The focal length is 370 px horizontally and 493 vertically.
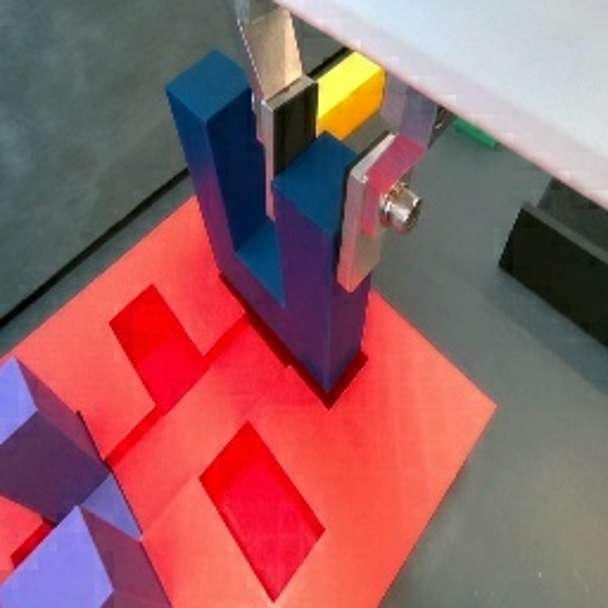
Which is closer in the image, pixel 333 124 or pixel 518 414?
pixel 518 414

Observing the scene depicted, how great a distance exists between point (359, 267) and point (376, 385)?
8.9cm

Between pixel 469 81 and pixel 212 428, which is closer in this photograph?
pixel 469 81

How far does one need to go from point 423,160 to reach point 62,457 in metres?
0.347

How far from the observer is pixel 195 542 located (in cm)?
18.0

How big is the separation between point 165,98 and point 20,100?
0.396 ft

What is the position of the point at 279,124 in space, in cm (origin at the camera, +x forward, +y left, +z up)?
(13.0, 0.6, 4.8)

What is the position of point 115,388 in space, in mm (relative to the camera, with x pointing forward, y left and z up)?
(221, 108, -37)

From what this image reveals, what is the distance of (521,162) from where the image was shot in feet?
1.170

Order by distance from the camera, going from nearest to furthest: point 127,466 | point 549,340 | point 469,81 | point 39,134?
point 469,81, point 127,466, point 549,340, point 39,134

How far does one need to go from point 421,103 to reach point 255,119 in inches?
3.95

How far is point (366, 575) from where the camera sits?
168mm

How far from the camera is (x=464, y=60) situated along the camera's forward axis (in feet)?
0.209

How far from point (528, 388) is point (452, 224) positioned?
4.86 inches

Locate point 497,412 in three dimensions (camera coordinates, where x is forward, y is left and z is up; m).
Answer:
(0.250, -0.136, -0.054)

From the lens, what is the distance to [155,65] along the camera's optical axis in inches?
14.34

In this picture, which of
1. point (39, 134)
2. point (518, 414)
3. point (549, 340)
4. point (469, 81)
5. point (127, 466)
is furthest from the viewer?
point (39, 134)

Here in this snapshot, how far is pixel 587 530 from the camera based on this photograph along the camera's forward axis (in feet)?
0.707

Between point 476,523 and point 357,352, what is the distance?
0.106 metres

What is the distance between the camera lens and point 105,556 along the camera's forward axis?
0.134m

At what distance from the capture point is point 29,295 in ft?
1.091

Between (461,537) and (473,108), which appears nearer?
(473,108)

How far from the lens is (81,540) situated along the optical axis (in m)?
0.131
